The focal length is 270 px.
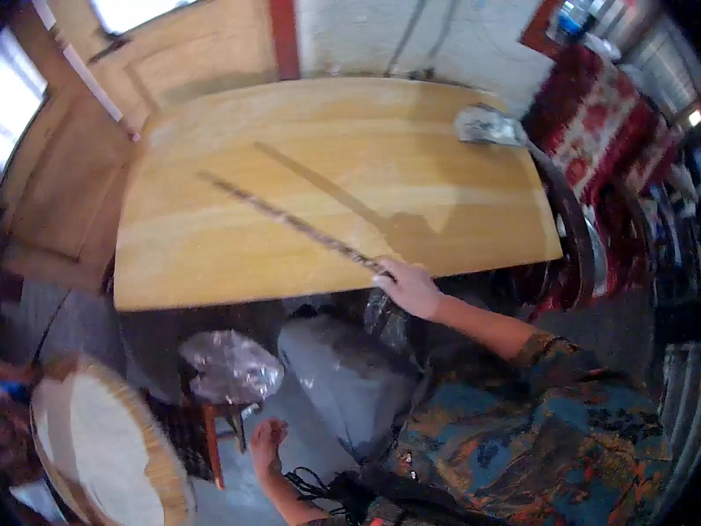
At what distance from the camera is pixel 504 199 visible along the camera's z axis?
59.7 cm

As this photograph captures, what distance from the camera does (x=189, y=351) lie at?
31.74 inches

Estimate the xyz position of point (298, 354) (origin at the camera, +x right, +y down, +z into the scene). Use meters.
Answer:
(-0.101, 0.181, 0.505)

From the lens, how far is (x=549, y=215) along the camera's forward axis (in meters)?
0.613

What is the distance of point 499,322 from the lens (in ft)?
1.146

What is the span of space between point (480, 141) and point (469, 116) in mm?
110

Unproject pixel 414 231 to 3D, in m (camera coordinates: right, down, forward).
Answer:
(0.132, -0.065, 0.550)

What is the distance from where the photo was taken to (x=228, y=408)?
0.853 m

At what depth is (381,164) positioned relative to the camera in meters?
0.585

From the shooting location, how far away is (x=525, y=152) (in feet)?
2.097

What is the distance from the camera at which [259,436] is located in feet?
1.418

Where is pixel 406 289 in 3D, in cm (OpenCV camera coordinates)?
(8.7, 4.1, 41.7)

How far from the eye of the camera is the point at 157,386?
2.562ft
